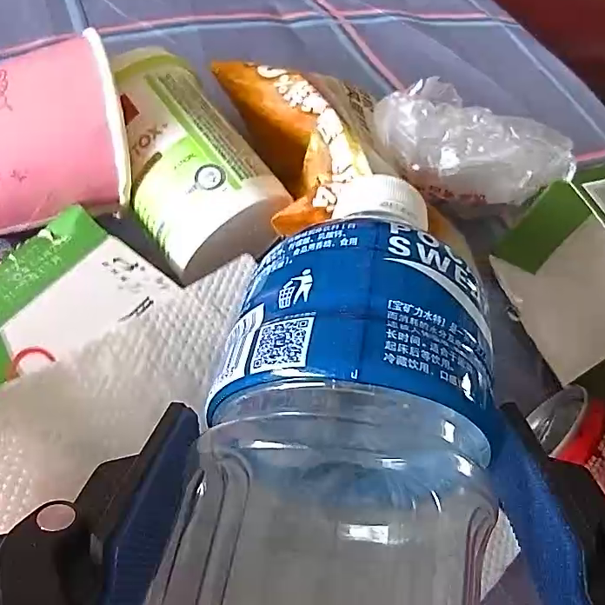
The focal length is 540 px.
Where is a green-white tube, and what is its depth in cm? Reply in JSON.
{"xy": [191, 161], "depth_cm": 17.7}
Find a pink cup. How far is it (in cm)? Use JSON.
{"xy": [0, 152], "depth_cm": 14.7}
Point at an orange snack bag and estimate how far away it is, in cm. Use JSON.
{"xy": [304, 117], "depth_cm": 19.4}
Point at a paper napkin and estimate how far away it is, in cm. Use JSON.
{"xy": [52, 413], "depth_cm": 12.7}
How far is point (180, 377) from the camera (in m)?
0.15
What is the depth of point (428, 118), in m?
0.19
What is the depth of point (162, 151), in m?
0.18
